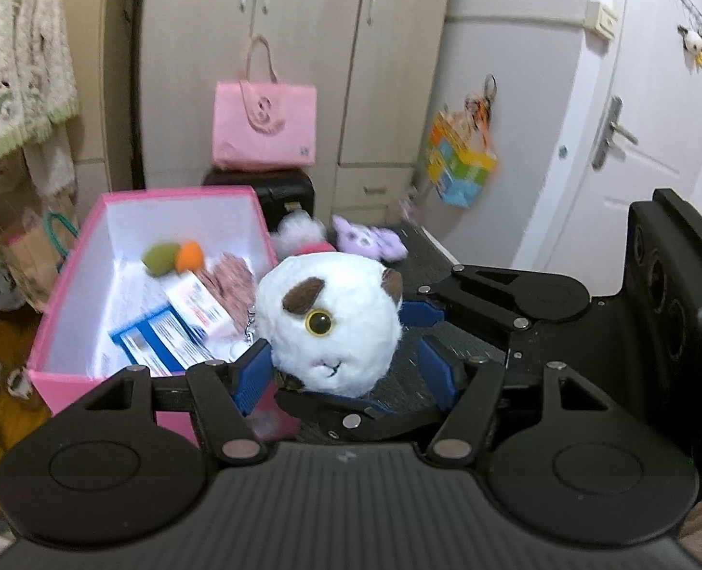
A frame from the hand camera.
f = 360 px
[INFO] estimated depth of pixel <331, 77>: 1.059 metres
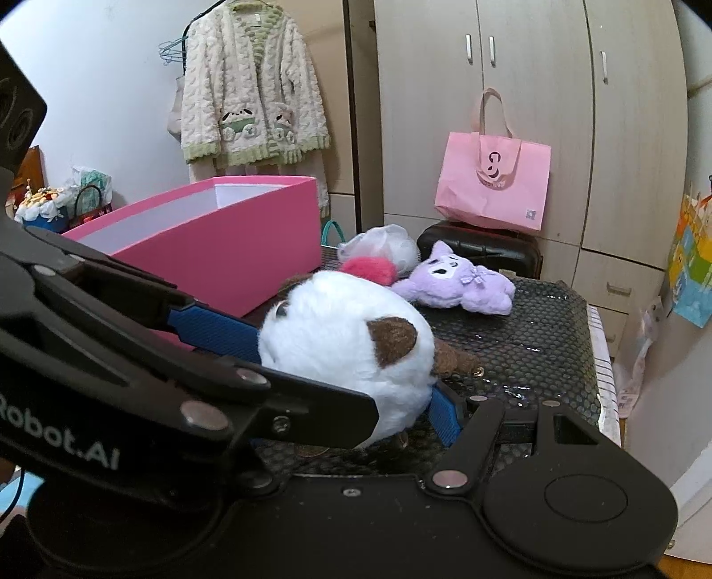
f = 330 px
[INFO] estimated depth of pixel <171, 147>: 1.304 metres
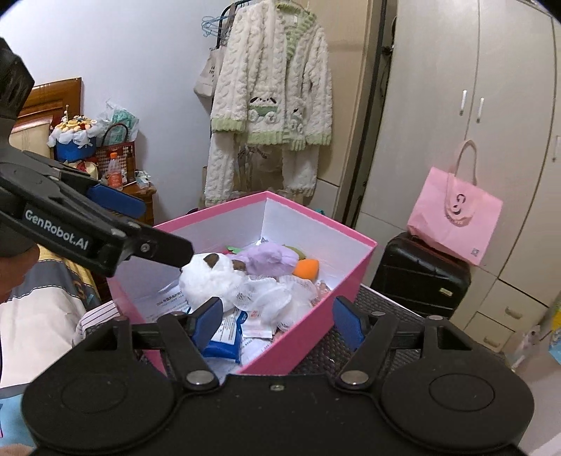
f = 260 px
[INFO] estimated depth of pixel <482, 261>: 0.820 metres
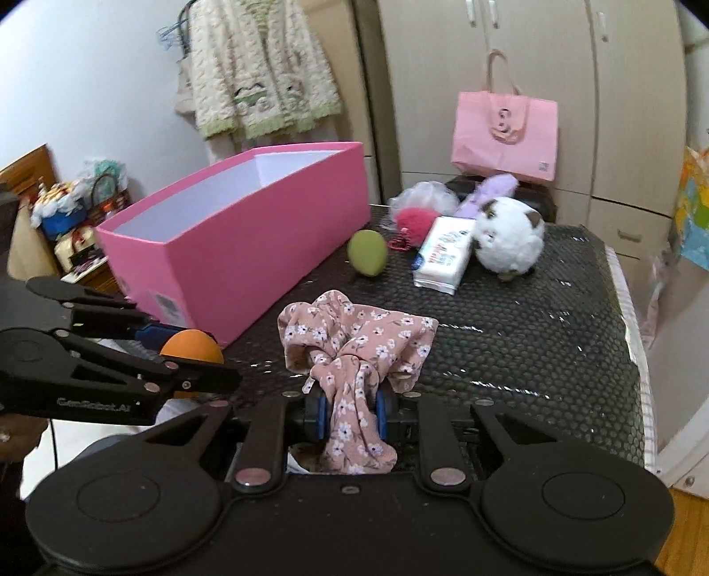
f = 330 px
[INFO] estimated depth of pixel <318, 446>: 0.109 metres
